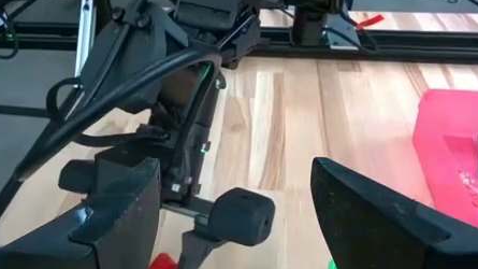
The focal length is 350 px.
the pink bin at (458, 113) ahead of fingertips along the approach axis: 30.9 cm
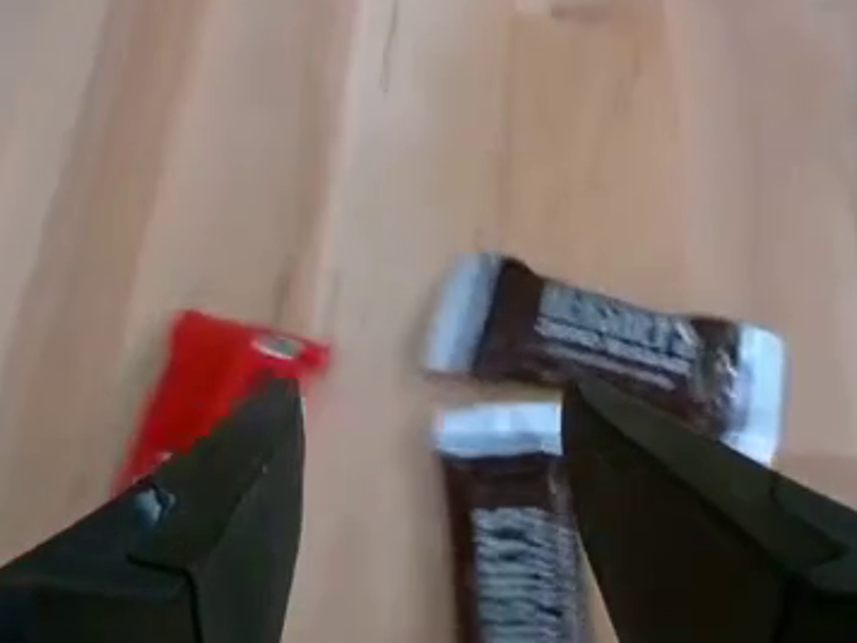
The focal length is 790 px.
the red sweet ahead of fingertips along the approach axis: 6.0 cm
